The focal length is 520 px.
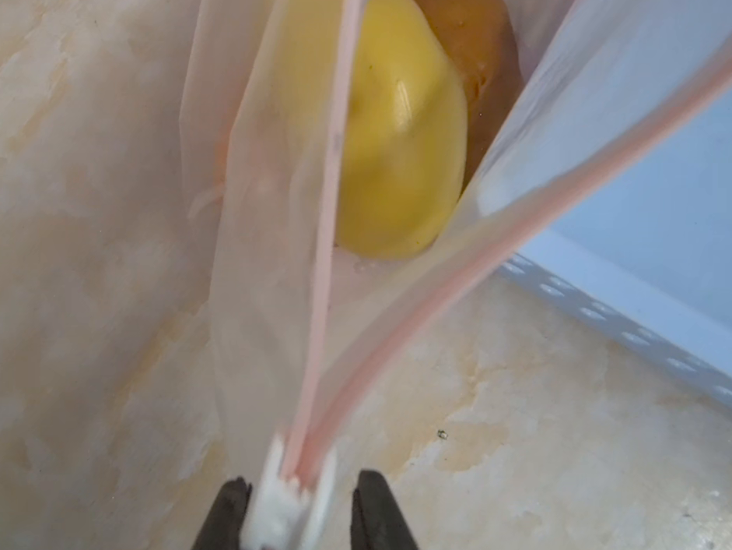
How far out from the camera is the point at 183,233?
0.243 meters

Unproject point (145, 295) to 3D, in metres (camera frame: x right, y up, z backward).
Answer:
(-0.105, -0.009, -0.238)

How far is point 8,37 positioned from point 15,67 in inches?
0.89

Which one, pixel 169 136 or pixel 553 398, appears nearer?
pixel 553 398

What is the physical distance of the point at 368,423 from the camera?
0.723ft

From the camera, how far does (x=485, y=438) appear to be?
0.217 meters

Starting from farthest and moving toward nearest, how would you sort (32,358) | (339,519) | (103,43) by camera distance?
(103,43) > (32,358) > (339,519)

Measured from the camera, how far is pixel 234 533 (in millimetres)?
81

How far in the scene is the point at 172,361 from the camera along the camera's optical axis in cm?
23.0

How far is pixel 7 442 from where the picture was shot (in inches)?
8.94

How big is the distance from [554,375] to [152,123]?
21.7 centimetres

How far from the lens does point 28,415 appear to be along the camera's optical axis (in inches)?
9.02

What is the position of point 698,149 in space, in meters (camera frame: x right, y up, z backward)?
(0.136, 0.051, -0.234)

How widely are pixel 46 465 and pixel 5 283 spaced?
0.285 feet

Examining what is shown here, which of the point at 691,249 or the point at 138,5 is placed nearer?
the point at 691,249

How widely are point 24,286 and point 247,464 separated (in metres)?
0.140

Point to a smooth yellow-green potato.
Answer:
(399, 144)

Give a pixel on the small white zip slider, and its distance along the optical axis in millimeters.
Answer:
(286, 512), 88 millimeters

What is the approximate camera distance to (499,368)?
22.2 cm
